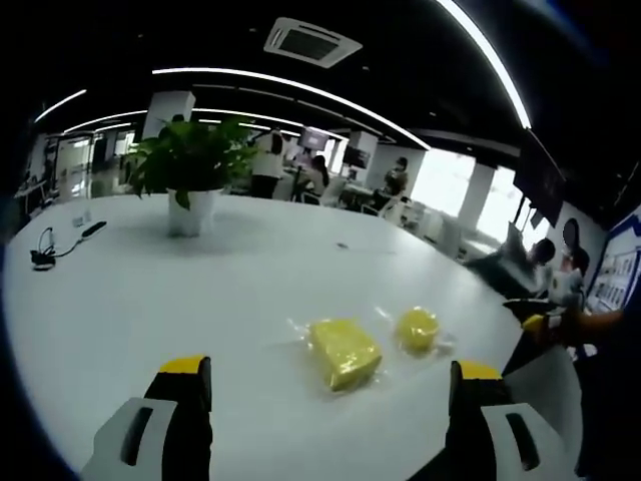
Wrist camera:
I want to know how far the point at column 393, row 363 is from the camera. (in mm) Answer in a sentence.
From the viewpoint of this photo, the point at column 393, row 363 is 298 mm away.
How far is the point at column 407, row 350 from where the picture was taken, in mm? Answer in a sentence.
The depth of the point at column 407, row 350 is 330 mm.
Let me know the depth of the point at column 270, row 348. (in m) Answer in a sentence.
In camera coordinates, the point at column 270, row 348 has a depth of 0.267 m.
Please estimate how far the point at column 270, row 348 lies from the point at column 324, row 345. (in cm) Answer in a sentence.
As the crow flies, the point at column 270, row 348 to the point at column 324, row 345 is 7.7 cm.
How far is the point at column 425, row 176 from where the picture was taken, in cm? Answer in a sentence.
The depth of the point at column 425, row 176 is 486.8 cm.
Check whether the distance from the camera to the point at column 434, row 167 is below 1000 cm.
yes
